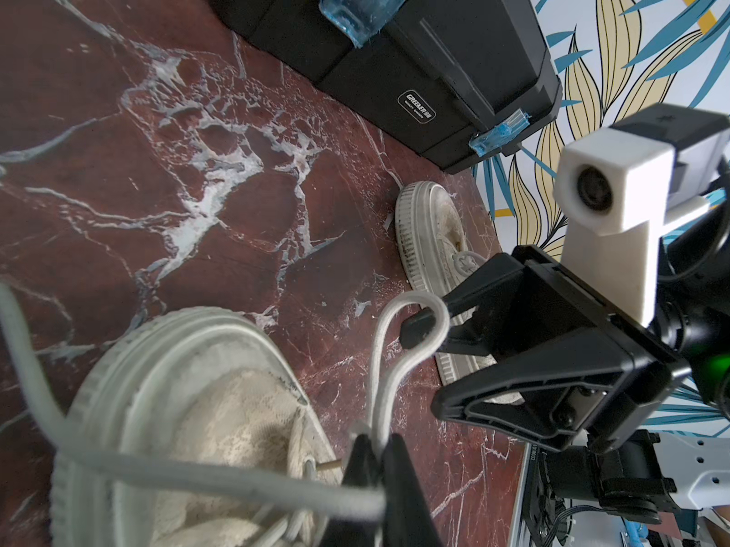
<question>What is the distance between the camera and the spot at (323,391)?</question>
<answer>21.9 cm</answer>
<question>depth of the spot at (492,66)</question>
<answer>30.9 cm</answer>
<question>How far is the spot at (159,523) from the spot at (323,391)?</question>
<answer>12.1 cm</answer>
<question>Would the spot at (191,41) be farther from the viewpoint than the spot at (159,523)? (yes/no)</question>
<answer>Yes</answer>
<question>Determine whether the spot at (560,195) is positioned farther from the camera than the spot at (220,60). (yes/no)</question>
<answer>No</answer>
